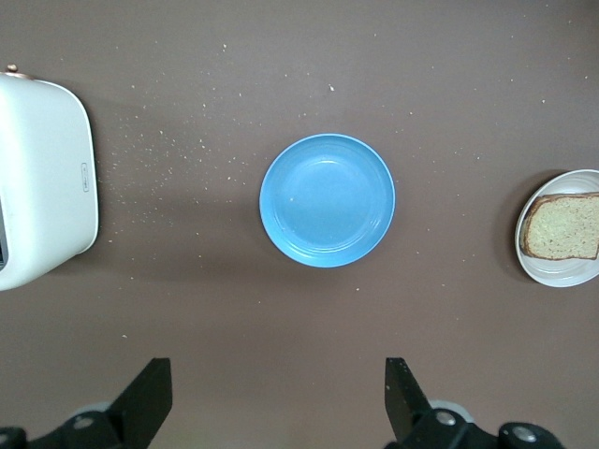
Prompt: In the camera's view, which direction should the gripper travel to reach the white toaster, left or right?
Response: left

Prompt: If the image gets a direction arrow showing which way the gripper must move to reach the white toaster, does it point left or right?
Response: left

